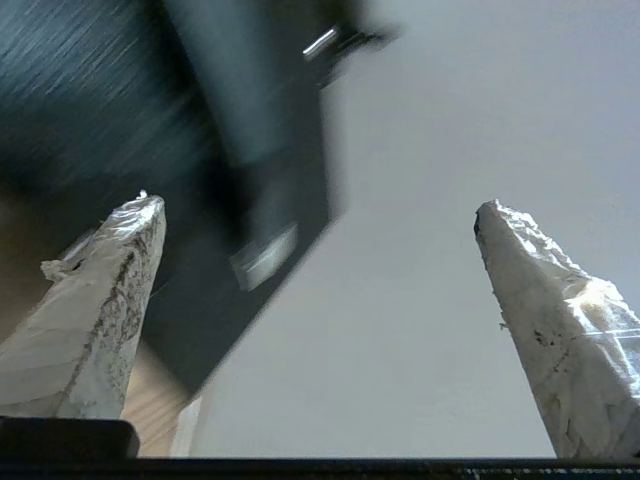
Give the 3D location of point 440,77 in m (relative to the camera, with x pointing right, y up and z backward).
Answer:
(0.113, 0.155, -0.418)

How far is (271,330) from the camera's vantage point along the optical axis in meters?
0.500

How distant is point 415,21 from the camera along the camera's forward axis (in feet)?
1.381

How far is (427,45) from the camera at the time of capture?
41.9 centimetres

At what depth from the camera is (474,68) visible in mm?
409

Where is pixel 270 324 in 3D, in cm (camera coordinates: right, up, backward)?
(-5.9, -9.9, -50.1)

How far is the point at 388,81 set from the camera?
1.424ft

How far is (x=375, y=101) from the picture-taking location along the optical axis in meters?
0.439

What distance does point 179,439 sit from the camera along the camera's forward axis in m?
0.516

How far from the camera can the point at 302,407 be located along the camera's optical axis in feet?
1.594

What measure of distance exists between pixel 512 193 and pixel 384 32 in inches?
7.88

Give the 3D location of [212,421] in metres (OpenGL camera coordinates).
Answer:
(-0.138, -0.231, -0.537)

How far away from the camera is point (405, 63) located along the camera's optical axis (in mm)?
428
